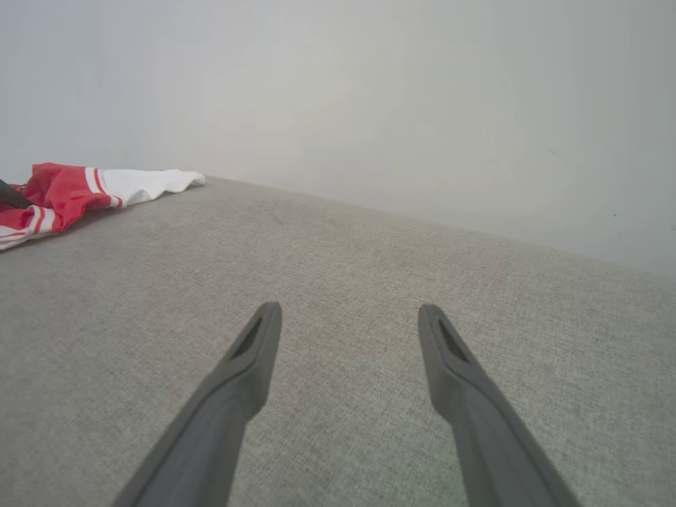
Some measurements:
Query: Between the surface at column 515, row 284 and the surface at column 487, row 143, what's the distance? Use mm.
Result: 285 millimetres
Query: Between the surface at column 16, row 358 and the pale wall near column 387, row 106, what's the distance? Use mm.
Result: 483 millimetres
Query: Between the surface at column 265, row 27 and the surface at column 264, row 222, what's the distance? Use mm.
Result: 381 millimetres
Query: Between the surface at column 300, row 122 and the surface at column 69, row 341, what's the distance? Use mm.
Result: 474 millimetres
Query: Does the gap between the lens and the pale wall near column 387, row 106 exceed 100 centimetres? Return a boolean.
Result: false
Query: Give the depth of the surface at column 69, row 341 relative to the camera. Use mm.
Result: 212 millimetres
